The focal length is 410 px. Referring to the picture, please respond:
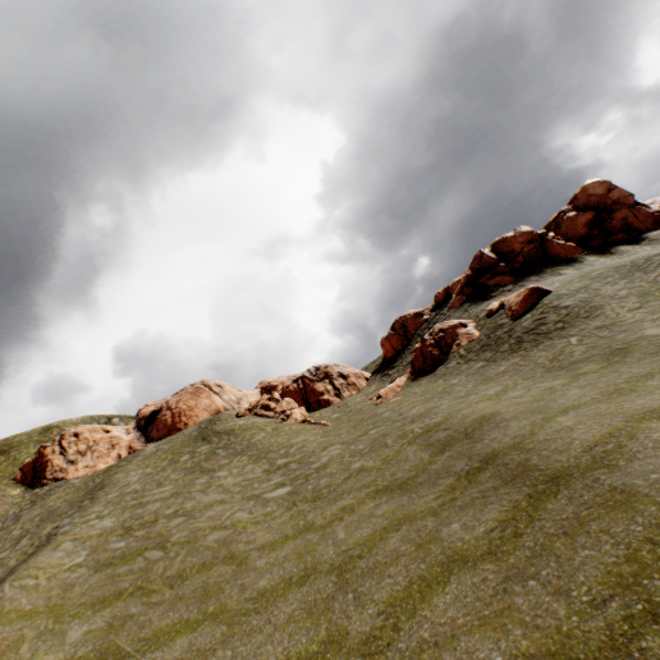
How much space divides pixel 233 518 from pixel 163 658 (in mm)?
8090

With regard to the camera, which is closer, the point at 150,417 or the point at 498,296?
the point at 498,296

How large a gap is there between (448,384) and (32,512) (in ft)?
112

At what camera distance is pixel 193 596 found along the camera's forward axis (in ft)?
39.3

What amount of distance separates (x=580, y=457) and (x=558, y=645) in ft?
15.9

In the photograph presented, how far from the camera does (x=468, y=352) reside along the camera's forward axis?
1164 inches

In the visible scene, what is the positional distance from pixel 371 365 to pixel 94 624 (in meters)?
46.9

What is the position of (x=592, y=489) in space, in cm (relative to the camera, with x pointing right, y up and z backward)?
(517, -318, -830)

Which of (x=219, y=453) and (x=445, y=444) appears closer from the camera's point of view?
(x=445, y=444)

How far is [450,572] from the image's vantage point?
8.44 metres

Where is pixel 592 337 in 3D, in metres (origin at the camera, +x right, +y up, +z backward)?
(12.29, -0.41, -20.00)

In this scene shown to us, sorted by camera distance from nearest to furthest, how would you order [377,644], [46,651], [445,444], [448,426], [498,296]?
1. [377,644]
2. [46,651]
3. [445,444]
4. [448,426]
5. [498,296]

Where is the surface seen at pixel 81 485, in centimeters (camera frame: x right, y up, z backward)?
(-2223, -1395, -3480)

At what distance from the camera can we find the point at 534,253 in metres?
37.5

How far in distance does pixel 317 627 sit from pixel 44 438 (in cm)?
6727

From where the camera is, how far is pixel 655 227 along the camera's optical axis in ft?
132

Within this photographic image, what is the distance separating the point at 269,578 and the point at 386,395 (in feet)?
72.0

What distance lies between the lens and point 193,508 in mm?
19940

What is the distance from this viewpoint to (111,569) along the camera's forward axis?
50.7 ft

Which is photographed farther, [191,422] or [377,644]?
[191,422]

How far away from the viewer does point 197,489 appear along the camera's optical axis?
2294 centimetres

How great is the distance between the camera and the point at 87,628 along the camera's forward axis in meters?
11.8

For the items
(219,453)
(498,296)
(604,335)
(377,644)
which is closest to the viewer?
(377,644)
